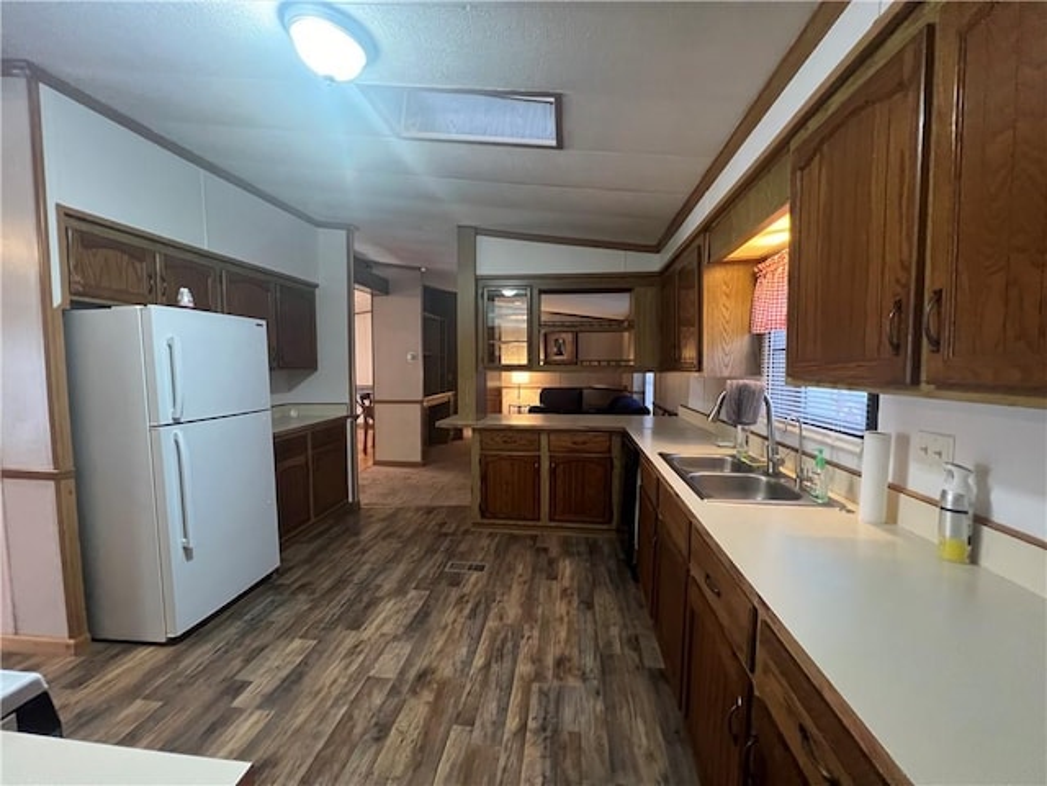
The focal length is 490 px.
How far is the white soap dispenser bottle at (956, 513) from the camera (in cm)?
117.1
